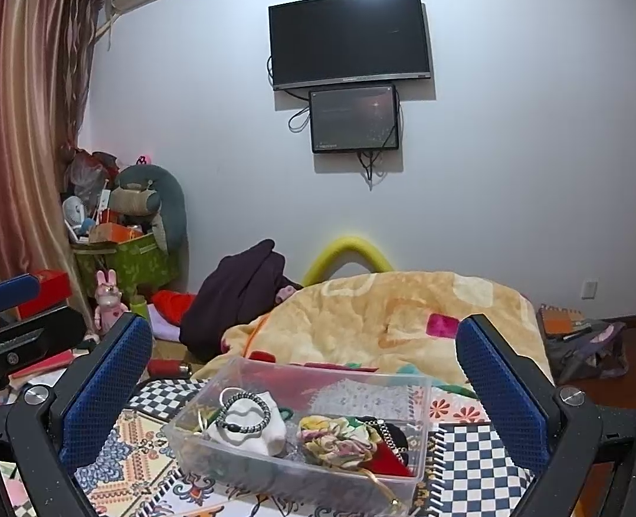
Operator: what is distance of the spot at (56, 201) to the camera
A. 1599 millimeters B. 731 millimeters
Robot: A.
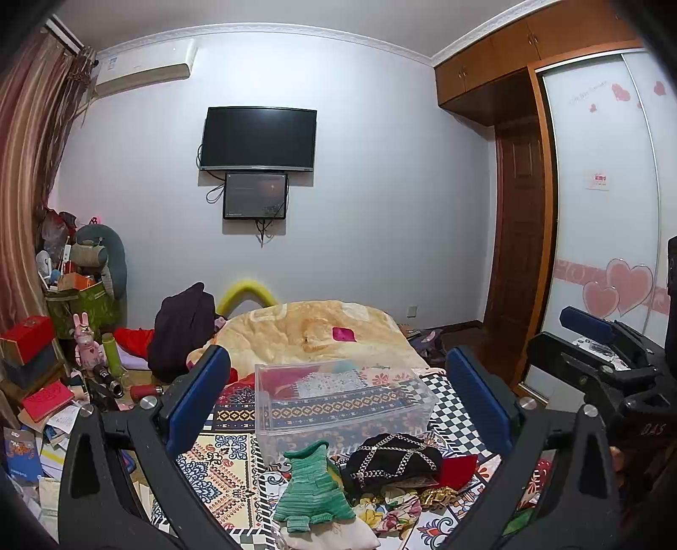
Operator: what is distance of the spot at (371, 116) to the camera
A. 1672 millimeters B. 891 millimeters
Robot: A.
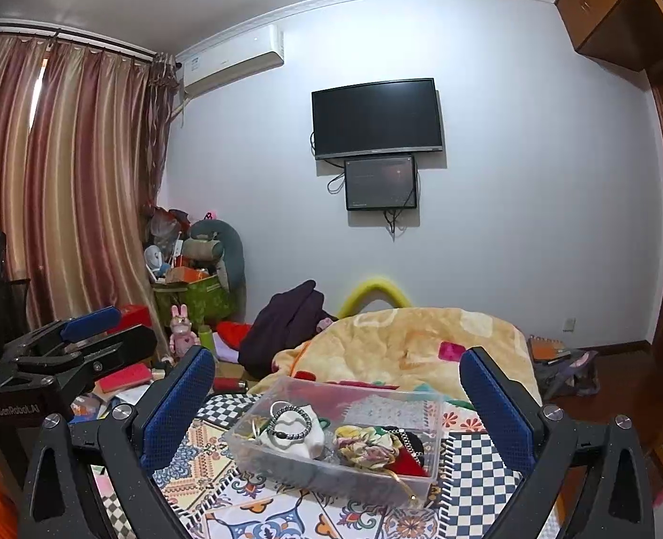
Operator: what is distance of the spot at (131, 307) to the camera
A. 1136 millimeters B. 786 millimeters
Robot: A.
